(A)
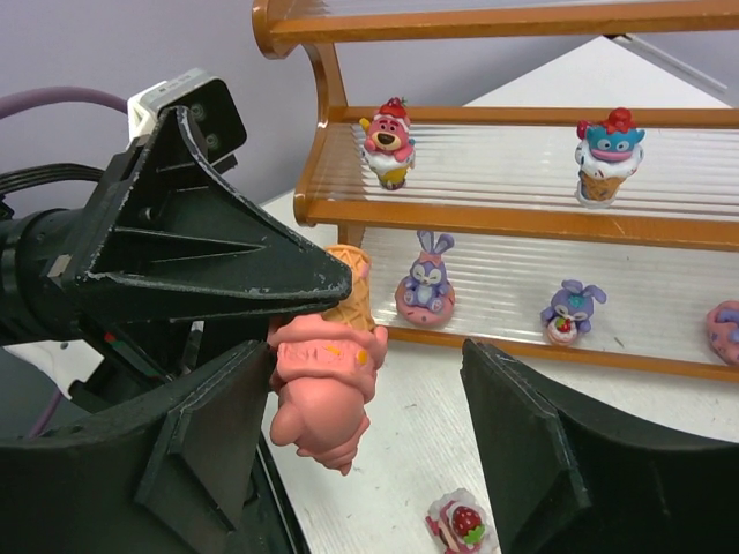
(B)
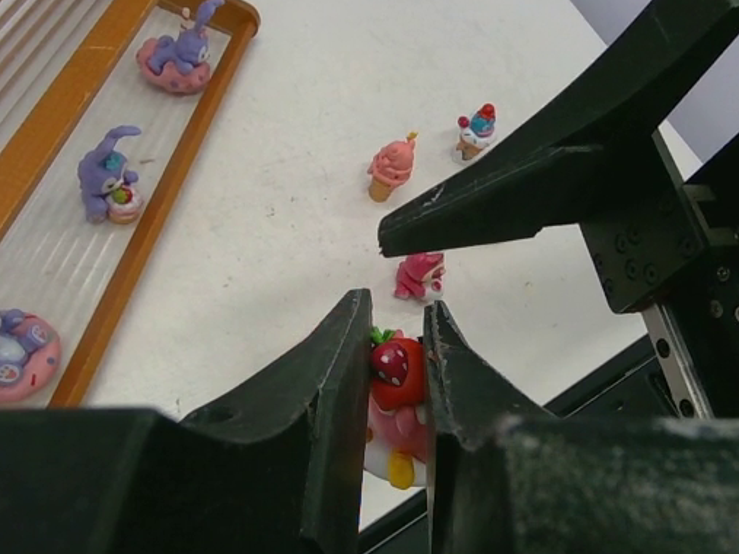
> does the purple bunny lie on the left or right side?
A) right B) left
B
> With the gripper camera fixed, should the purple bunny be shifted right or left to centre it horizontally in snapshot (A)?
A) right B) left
B
